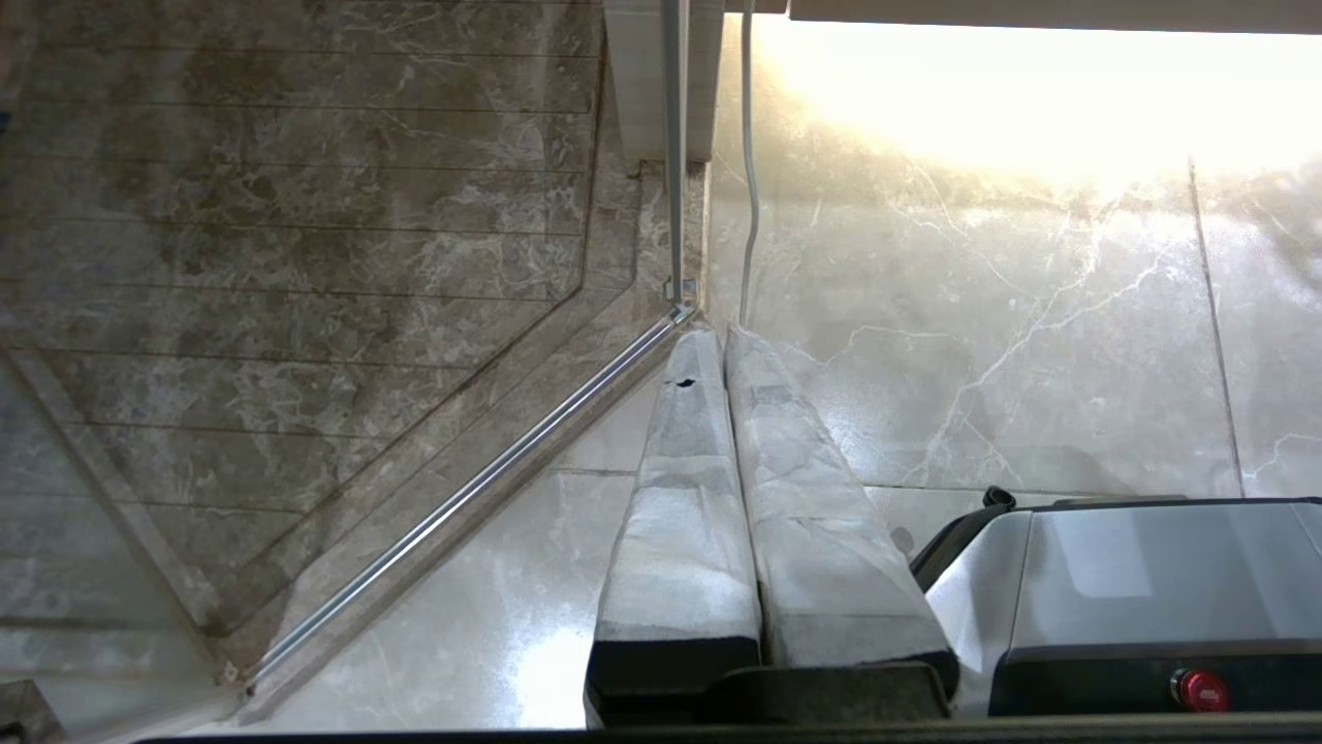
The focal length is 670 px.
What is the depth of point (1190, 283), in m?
0.732
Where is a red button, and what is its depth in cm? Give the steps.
Position in the image: (1200, 688)
Edge pixels: (1173, 691), (1227, 691)
Span in pixels = 1227 - 1173 = 54 px
Physical span ≈ 3.2 cm
Depth = focal length · physical span / span in pixels = 670 · 3.2 / 54 = 39.7 cm
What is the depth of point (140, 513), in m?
0.663
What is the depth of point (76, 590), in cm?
65.5
